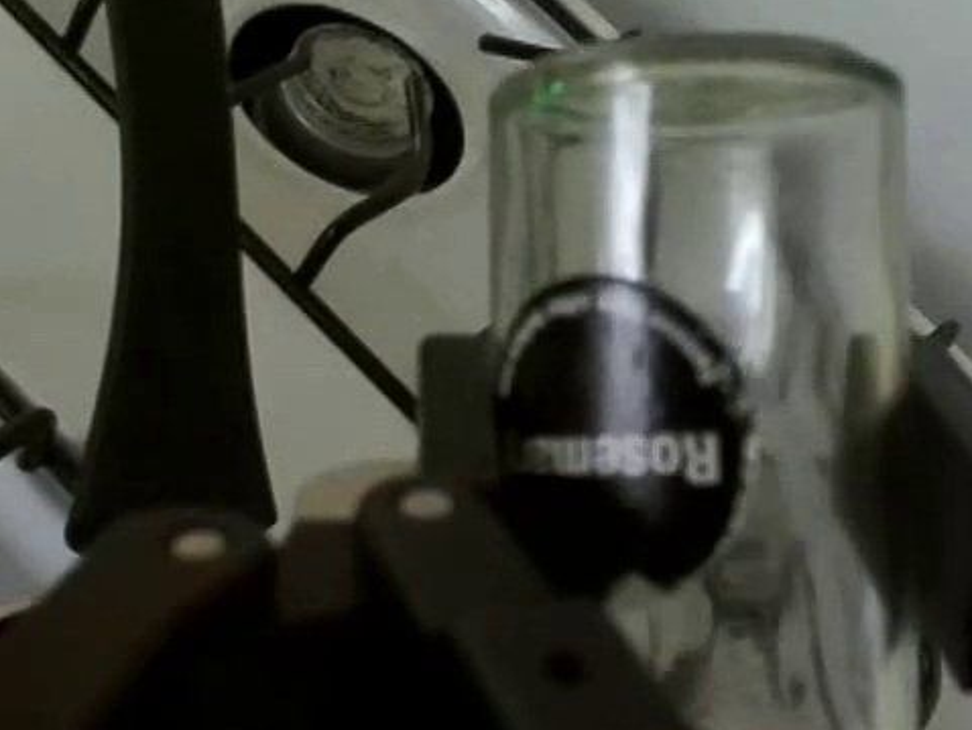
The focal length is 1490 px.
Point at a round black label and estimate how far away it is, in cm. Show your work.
Pixel: (619, 379)
Edges: (614, 280), (631, 570)
Span in pixels = √((631 - 614)² + (570 - 280)²) = 290 px
Actual span ≈ 2.8 cm
Depth = focal length × actual span / span in pixels = 1490 × 2.8 / 290 = 14.4 cm
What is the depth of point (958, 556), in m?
0.140
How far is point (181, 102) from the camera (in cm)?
34.8
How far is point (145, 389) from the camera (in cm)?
33.2
